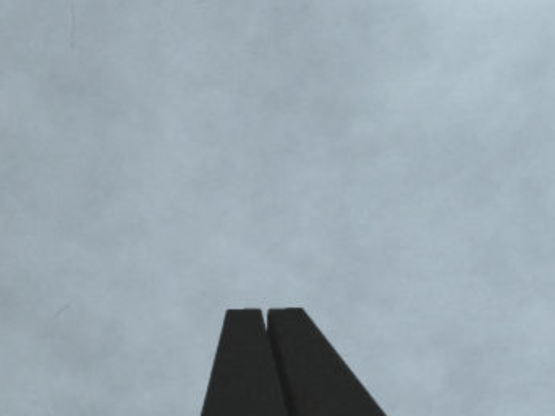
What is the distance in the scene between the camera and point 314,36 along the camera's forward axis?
1.204ft

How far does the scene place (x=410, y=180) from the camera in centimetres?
41.2

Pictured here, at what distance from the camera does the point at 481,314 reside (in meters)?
0.46

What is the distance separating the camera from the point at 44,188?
0.38m

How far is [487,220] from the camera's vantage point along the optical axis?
43.1 centimetres

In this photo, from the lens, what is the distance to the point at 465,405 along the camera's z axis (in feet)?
1.60

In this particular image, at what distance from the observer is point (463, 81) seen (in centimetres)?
39.2

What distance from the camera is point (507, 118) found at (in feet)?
1.33
